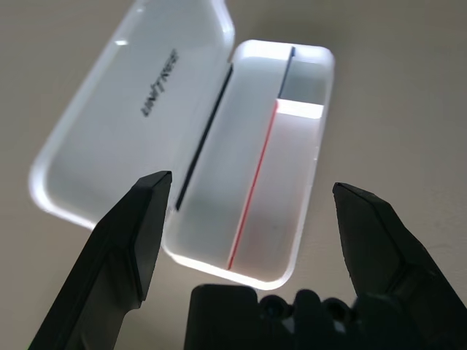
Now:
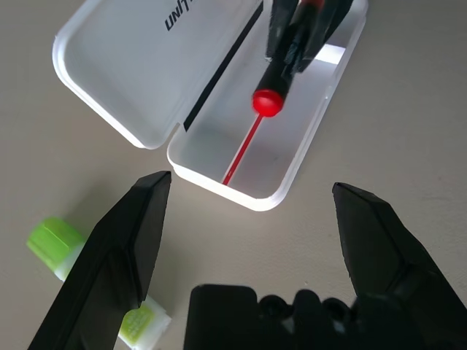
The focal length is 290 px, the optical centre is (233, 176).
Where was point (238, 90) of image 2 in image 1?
[224, 159]
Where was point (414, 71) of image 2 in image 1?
[392, 120]
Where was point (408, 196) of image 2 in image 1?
hidden
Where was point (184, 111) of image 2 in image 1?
[173, 193]
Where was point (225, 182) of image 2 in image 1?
[230, 268]
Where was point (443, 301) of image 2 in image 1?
on the gripper
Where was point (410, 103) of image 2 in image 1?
[396, 154]
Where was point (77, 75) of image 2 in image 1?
[59, 196]
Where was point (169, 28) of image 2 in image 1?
[146, 114]
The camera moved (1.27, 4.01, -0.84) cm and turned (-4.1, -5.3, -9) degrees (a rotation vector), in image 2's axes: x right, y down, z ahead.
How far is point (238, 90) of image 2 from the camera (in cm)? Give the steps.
Same point in image 1: (224, 159)
Lens distortion: small
With the camera's turn undone = (224, 159) rotated by (4.1, 5.3, 9) degrees = (255, 139)
Parallax in y = 139 − 90 = 49 px
Pixels from centre = 139 − 176 = -37 px
Depth = (focal length × move down − pixels from centre × move ahead) ÷ parallax = (290 × 4.01 − (-37) × (-0.84)) ÷ 49 = (1162.9 − 31.08) ÷ 49 = 1131.82 ÷ 49 = 23.1 cm
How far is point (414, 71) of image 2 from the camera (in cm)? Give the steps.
Same point in image 1: (392, 120)
Lens distortion: small
With the camera's turn undone = (392, 120) rotated by (4.1, 5.3, 9) degrees = (441, 124)
Parallax in y = 124 − 71 = 53 px
Pixels from centre = 124 − 176 = -52 px
Depth = (focal length × move down − pixels from centre × move ahead) ÷ parallax = (290 × 4.01 − (-52) × (-0.84)) ÷ 53 = (1162.9 − 43.68) ÷ 53 = 1119.22 ÷ 53 = 21.1 cm
